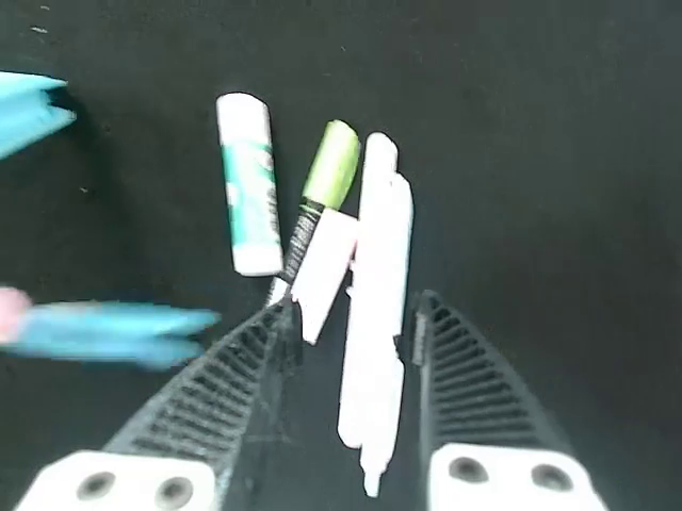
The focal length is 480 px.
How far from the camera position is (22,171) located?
0.23 meters

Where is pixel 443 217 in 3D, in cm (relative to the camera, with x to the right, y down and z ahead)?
(5.5, -1.6, 24.3)

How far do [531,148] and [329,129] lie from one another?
104 mm

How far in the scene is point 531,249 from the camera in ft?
0.80

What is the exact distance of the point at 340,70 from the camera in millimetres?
250

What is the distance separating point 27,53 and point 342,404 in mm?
233

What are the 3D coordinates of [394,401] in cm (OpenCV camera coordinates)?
(2.8, 7.1, 22.4)

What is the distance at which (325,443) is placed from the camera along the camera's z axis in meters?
0.23

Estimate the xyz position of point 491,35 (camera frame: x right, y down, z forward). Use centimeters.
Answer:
(8.2, -11.2, 25.5)

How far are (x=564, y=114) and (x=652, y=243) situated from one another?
0.08m

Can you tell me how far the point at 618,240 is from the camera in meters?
0.24

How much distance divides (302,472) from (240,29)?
220mm

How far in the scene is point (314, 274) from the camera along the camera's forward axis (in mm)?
225

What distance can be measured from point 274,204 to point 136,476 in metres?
0.17

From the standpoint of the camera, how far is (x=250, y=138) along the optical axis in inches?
8.80

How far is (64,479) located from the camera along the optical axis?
2.92 inches

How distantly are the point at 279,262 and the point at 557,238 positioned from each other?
0.14 metres

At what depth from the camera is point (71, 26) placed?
0.24 m
